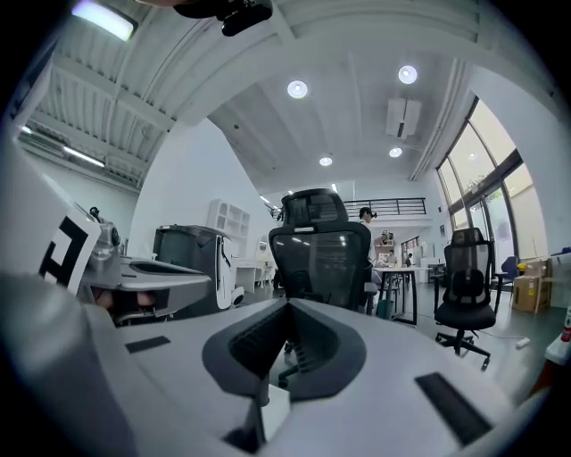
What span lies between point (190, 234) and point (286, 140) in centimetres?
557.4

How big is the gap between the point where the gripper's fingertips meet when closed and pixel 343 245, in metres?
0.495

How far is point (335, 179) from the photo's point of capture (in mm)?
5664

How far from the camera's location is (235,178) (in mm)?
3031

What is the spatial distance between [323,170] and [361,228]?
623.9 centimetres

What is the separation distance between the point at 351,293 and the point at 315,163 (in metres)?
6.509

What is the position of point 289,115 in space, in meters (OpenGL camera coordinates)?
(0.079, 4.117, -3.899)

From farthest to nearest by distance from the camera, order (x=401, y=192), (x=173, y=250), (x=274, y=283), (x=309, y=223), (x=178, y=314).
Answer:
(x=401, y=192), (x=274, y=283), (x=173, y=250), (x=178, y=314), (x=309, y=223)

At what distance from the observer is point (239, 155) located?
5520 millimetres

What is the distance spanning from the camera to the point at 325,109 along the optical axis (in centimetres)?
349.3

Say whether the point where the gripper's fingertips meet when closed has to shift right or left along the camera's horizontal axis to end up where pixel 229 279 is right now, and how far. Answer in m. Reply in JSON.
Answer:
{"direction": "left", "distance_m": 0.629}

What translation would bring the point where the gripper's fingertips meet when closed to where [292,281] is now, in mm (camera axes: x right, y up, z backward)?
(35, -229, -631)

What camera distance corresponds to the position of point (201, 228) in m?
1.085

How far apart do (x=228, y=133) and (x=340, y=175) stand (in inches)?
201.16

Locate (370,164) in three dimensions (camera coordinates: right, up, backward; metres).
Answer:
(3.693, 2.980, -5.053)

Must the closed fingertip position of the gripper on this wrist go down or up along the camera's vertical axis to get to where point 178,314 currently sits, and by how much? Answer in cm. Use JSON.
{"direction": "down", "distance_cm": 59.6}

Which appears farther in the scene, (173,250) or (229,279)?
(229,279)

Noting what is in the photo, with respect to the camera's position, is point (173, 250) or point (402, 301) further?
point (402, 301)

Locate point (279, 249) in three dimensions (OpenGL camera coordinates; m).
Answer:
(-0.041, -0.096, -0.730)

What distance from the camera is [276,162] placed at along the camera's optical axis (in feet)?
20.338

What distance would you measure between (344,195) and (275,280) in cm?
480.0

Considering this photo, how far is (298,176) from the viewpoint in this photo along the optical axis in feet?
20.717

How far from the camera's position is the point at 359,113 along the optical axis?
335.2 centimetres

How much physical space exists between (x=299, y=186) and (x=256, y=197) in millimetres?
3124

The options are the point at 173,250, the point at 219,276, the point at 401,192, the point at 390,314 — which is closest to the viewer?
the point at 173,250

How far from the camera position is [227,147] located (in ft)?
8.830

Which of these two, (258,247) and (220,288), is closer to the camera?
(220,288)
